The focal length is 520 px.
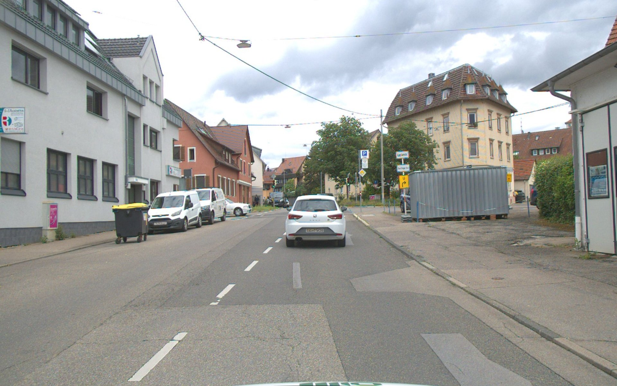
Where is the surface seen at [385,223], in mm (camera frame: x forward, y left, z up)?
(24297, -3377, -1486)

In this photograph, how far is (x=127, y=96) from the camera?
27071 mm

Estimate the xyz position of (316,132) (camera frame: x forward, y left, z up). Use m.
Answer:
(66.19, -0.40, 6.93)

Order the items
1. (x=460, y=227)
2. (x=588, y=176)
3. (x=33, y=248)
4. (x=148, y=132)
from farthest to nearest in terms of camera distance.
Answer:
(x=148, y=132), (x=460, y=227), (x=33, y=248), (x=588, y=176)

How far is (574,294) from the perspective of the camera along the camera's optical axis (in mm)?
7552

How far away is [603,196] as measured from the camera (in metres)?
12.1

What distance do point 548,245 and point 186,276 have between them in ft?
30.6

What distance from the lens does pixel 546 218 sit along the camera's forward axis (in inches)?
862

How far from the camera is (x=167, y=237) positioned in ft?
68.6

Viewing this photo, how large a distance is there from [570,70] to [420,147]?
137 ft

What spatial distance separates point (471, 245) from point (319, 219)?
13.8ft

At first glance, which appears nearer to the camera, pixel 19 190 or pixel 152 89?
pixel 19 190

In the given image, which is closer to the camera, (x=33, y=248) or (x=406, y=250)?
(x=406, y=250)

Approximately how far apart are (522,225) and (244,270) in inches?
531

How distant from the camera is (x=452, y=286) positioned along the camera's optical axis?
28.5ft

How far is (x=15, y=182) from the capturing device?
1843 cm

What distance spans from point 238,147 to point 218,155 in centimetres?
776

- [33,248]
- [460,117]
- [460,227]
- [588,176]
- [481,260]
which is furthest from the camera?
[460,117]

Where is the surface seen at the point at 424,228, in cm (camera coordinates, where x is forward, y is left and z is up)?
(2011, -429, -142)

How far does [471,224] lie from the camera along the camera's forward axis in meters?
21.1

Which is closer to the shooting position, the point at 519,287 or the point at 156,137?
the point at 519,287

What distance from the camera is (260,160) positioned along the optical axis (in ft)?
254

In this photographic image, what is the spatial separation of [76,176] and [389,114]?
187 ft
